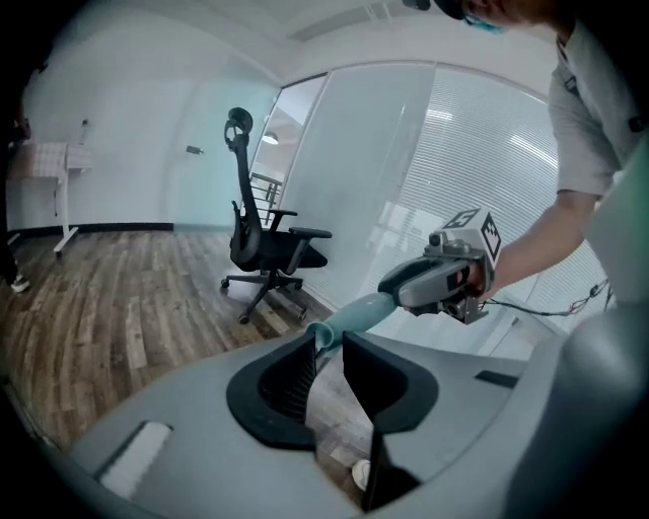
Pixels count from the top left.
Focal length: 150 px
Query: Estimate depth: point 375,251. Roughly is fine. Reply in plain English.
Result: It's roughly 108 cm from the lens.
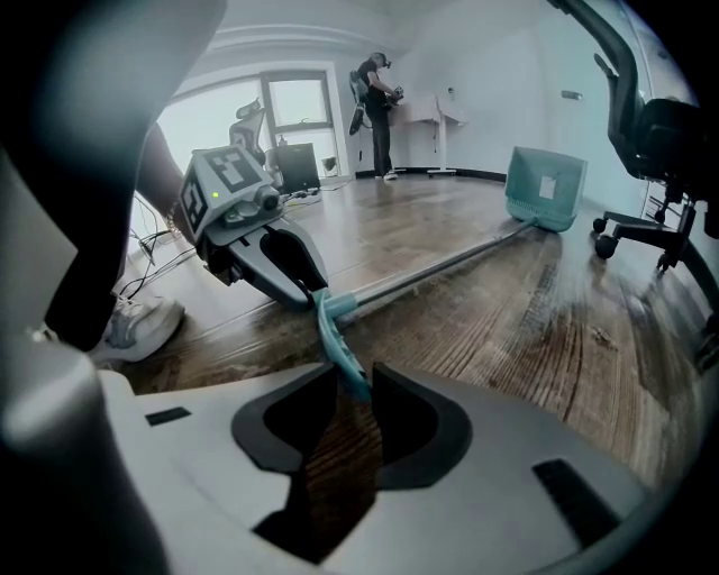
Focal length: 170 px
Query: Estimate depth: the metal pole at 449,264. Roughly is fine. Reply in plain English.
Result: It's roughly 23 cm from the lens.
